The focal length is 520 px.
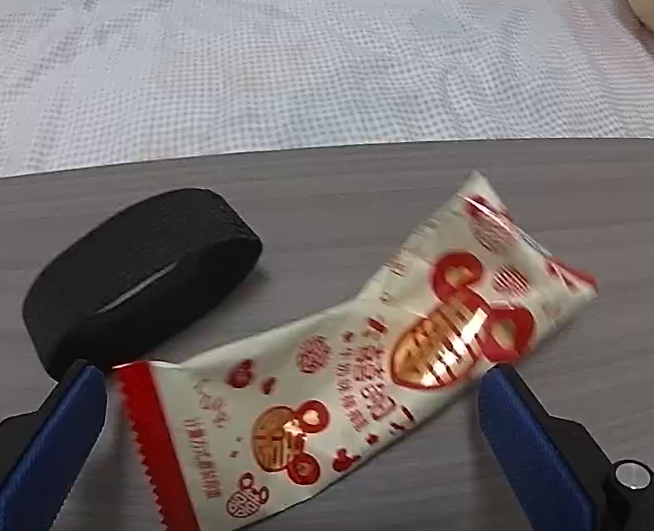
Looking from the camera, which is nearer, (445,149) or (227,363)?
(227,363)

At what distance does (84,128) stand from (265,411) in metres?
0.30

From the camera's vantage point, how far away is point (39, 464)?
0.07 m

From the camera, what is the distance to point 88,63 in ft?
1.24

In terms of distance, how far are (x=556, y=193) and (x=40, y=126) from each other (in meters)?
0.35

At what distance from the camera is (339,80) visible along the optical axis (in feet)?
1.20

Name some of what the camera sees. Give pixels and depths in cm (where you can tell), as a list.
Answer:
- wrapper (360, 380): 12.2 cm
- black band (143, 269)

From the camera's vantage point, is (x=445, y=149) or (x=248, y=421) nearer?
(x=248, y=421)

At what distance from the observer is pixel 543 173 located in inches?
7.02

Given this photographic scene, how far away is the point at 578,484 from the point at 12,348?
0.498 feet

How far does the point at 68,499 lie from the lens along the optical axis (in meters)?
0.11

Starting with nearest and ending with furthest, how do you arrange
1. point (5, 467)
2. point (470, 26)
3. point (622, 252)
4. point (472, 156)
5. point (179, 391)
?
point (5, 467) < point (179, 391) < point (622, 252) < point (472, 156) < point (470, 26)

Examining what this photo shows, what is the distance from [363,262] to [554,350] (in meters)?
0.06

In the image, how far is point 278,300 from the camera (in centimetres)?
14.8

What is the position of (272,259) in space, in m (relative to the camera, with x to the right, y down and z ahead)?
(-0.017, -0.002, 0.156)

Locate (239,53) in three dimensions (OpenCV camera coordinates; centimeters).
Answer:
(-6.9, -16.9, 38.2)

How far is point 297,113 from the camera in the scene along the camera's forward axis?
1.126 feet

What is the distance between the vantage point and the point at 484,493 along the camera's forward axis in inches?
4.63
